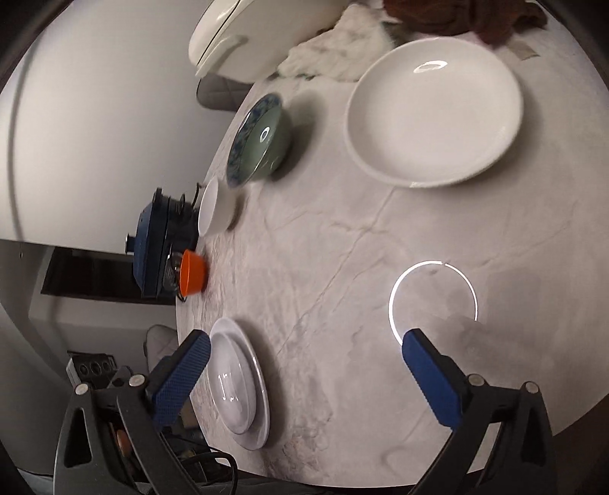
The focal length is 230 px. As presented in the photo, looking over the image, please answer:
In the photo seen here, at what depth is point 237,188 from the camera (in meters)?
0.290

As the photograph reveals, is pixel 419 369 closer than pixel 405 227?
Yes

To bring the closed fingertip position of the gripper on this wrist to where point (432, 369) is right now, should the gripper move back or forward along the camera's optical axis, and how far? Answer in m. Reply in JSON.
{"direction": "back", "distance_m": 0.053}

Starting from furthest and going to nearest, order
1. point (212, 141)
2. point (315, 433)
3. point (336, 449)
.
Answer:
point (212, 141) > point (315, 433) > point (336, 449)

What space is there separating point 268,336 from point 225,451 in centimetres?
41.5

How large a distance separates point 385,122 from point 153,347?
56.11 inches

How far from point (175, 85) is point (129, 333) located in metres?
2.223

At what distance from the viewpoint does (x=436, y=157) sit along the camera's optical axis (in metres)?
0.141

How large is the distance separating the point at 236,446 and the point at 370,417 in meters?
0.375

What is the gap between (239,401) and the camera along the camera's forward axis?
299mm

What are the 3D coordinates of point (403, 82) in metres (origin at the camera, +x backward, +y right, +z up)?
(-0.158, 0.094, 0.175)

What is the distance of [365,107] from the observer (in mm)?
174

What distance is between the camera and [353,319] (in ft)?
0.626

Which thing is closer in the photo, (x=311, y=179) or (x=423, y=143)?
(x=423, y=143)

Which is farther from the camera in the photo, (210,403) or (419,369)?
(210,403)

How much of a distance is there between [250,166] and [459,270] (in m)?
0.319

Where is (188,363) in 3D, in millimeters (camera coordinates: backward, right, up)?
(-83, -50, -42)

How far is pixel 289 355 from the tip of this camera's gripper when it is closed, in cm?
14.0

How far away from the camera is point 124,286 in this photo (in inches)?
94.04

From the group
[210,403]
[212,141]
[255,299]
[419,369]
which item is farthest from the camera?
[212,141]

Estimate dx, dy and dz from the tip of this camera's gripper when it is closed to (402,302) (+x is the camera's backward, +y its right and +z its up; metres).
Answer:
(-0.028, 0.069, 0.009)

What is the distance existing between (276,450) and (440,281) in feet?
1.011

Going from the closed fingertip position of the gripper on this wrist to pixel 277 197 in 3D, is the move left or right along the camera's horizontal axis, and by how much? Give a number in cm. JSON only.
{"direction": "left", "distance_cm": 3.9}

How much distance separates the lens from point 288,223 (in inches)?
10.88

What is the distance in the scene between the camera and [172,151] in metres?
0.869

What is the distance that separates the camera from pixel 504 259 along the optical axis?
103 mm

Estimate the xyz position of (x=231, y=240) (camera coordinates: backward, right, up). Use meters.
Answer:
(-0.409, -0.135, 0.045)
